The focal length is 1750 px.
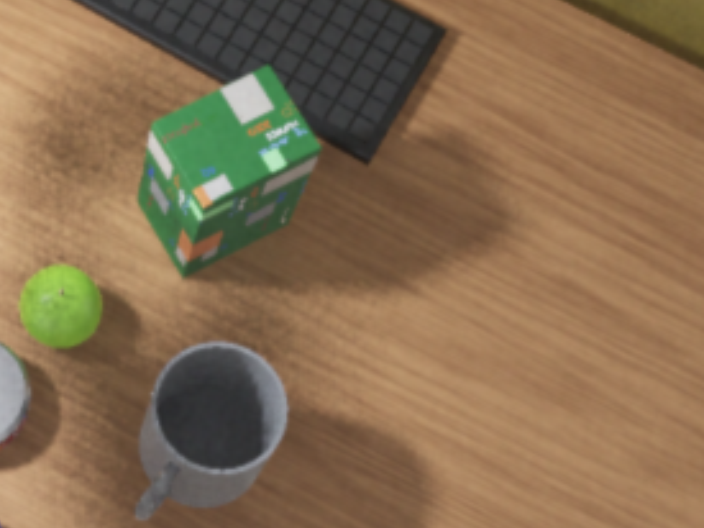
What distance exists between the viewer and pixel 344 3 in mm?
1386

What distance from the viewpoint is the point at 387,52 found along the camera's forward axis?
1378 mm

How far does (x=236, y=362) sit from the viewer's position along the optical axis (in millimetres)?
1201

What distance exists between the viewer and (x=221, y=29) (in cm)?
135.7

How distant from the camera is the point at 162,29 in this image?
4.423ft
